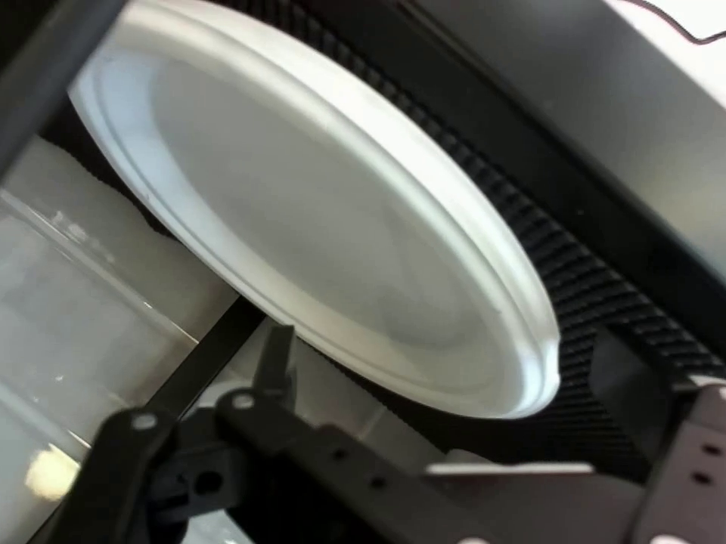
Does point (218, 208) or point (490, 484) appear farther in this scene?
point (218, 208)

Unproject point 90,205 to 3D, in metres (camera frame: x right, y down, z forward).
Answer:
(-0.210, -0.051, 0.419)

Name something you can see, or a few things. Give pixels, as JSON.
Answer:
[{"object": "white plates", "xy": [324, 205]}]

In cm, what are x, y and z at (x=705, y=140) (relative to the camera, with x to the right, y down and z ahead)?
(9.3, -3.6, 15.6)

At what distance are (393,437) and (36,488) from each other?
0.26 meters

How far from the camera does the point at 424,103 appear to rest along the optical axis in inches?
6.16

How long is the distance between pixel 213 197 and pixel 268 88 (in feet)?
0.46

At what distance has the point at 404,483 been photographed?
0.08 meters

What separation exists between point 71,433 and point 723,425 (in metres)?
0.40

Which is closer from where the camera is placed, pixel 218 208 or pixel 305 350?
pixel 218 208

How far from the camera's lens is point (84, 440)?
0.39 m

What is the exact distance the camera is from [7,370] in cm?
38.3

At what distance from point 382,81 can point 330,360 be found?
0.31 m

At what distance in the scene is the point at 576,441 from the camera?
27.8 cm

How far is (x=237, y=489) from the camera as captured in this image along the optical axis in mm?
115

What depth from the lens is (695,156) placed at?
0.502 feet

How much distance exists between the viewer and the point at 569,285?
0.18 m

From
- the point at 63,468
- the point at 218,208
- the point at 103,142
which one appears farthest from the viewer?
the point at 63,468
